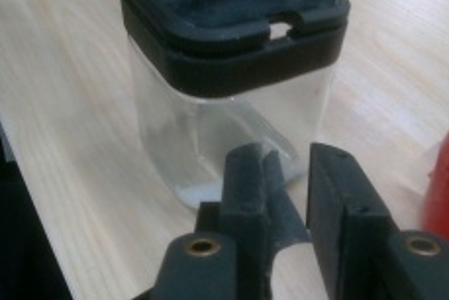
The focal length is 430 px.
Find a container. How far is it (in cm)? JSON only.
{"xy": [234, 20], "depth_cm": 14.2}
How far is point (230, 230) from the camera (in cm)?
7.2
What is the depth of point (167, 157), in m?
0.19
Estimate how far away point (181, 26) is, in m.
0.14
